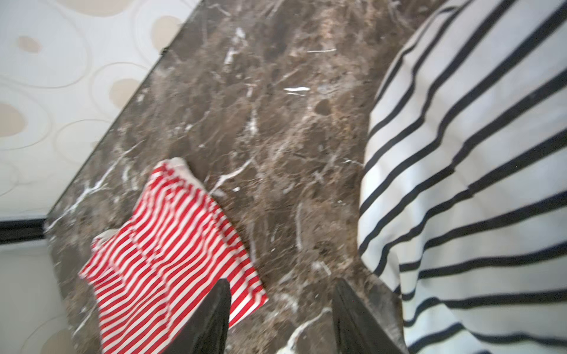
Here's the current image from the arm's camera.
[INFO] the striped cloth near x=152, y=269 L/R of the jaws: Left.
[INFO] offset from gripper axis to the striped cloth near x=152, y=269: Left 15.5 cm, down 11.5 cm.
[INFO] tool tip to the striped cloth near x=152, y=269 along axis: 11.0 cm.
